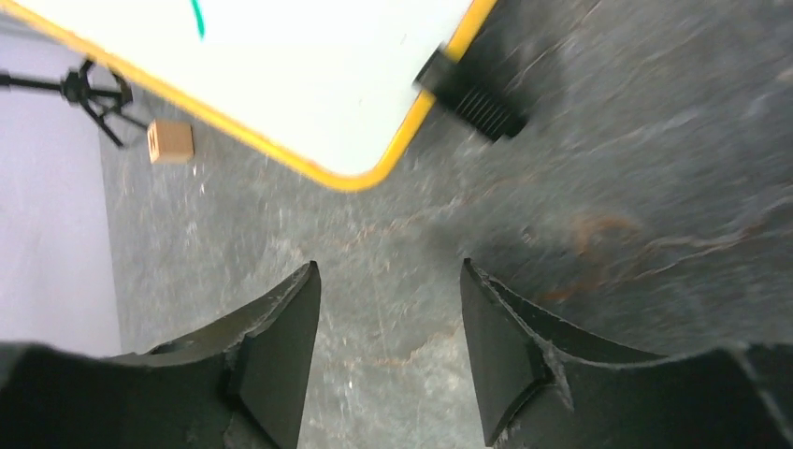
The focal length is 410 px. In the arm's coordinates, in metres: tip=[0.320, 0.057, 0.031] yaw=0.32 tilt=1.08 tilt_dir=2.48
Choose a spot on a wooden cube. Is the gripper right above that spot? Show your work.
Wooden cube: at (171, 141)
Spot straight below the gripper: (433, 264)
Offset right in the image ≈ -0.285 m
Offset up in the image ≈ 0.078 m
Image right, in the arm's axes = (cos(yaw), sin(yaw)) = (cos(0.32), sin(0.32)) = (0.949, 0.315)
Image up, in the arm's axes = (-sin(yaw), cos(yaw)) = (-0.315, 0.949)
Move = offset right * image right + offset up * image up = -0.285 * (0.949, 0.315) + 0.078 * (-0.315, 0.949) = (-0.295, -0.016) m
New position = tip + move = (0.320, 0.057) + (-0.295, -0.016) = (0.025, 0.041) m
Distance to move = sqrt((-0.295)^2 + (-0.016)^2) = 0.295 m
Lined up (within 0.02 m)? 0.295 >= 0.02, so no
